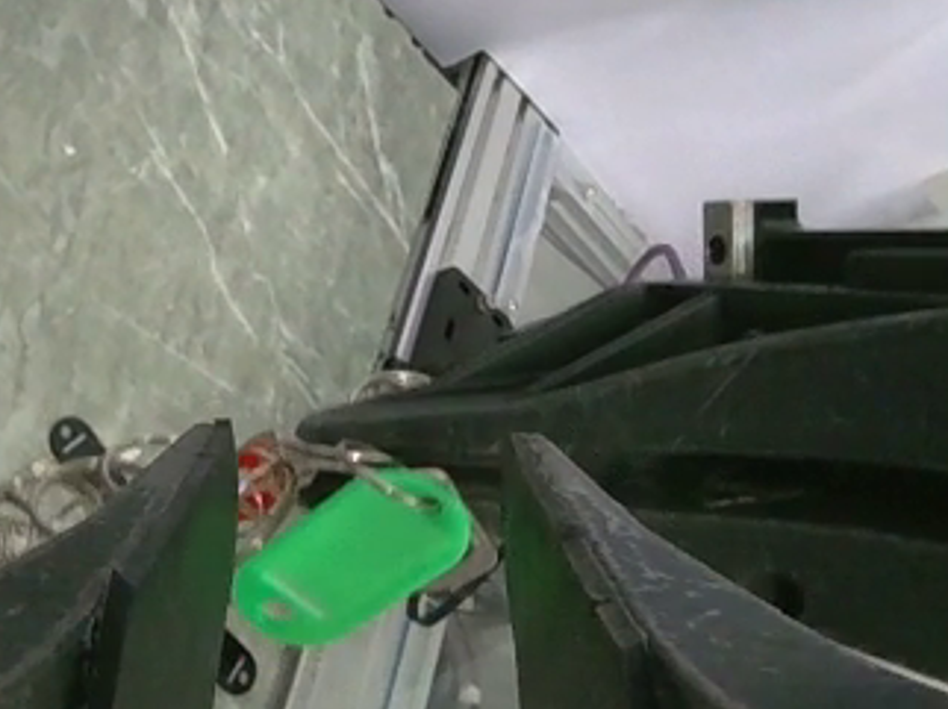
The green key at (369, 548) has a width of 0.021 m.
Measured from the camera, the green key at (369, 548) is 0.189 m away.
